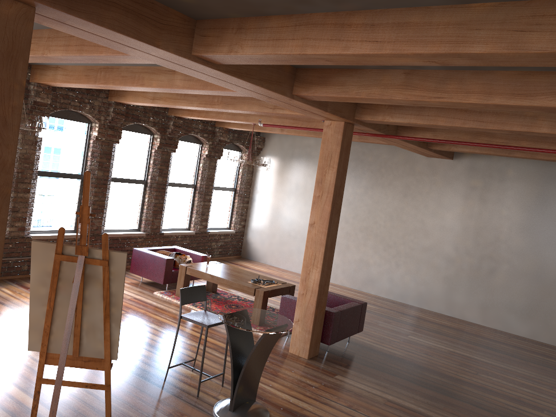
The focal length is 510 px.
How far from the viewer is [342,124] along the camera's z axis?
6365 millimetres

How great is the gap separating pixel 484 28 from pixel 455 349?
6.43 metres

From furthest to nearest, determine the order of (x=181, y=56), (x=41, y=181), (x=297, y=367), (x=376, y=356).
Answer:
(x=41, y=181), (x=376, y=356), (x=297, y=367), (x=181, y=56)

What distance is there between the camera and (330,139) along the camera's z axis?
254 inches

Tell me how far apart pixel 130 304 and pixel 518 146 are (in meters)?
5.81

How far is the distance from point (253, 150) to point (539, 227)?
6.56 meters

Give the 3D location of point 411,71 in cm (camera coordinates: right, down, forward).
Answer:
(116, -119, 438)

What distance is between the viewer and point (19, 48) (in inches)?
114

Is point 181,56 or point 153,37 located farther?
point 181,56

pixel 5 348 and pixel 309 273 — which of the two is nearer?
pixel 5 348

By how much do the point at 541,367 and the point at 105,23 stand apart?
25.4 ft

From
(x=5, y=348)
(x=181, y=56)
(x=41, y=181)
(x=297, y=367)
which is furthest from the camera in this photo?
(x=41, y=181)

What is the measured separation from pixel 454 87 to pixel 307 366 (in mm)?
3837

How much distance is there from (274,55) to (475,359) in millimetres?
6160

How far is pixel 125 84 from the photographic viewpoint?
647 centimetres

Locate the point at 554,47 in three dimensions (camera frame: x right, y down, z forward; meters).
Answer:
(1.36, -0.80, 2.48)

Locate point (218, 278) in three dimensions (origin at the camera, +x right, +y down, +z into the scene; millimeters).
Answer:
(-931, 1098, 8005)

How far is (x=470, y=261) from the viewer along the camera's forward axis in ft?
32.7

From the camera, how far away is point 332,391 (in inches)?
226

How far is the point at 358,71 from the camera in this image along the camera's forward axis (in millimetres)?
4657

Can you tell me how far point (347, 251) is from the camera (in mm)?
11440

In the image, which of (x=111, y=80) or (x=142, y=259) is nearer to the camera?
(x=111, y=80)

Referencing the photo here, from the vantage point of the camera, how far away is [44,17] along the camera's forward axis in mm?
3149
